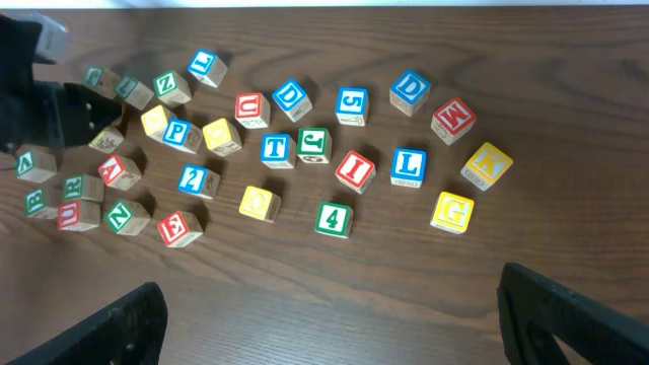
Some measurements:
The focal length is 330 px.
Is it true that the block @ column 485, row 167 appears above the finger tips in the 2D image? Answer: Yes.
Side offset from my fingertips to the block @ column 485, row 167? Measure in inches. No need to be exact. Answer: Roughly 6 inches right.
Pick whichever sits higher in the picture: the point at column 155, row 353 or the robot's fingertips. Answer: In the picture, the robot's fingertips appear higher than the point at column 155, row 353.
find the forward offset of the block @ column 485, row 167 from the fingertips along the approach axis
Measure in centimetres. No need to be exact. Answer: It's 21 centimetres.
